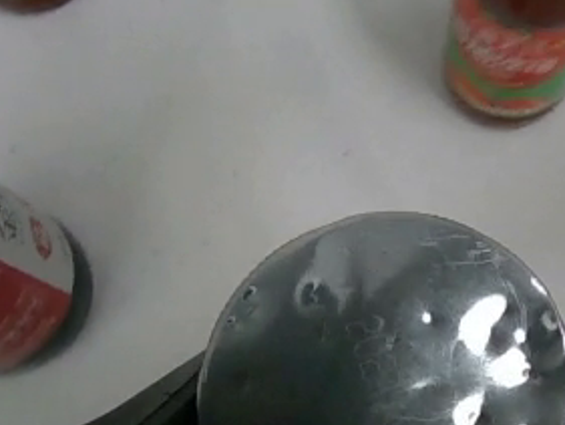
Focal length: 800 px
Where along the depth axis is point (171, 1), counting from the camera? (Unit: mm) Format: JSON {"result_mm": 353}
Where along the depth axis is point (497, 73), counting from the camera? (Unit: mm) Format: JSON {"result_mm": 276}
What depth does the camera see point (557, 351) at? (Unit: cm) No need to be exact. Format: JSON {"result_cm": 11}
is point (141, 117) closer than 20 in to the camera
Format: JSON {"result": true}
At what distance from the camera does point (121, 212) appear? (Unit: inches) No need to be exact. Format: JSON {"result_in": 13}
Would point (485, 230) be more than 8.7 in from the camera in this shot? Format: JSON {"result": true}
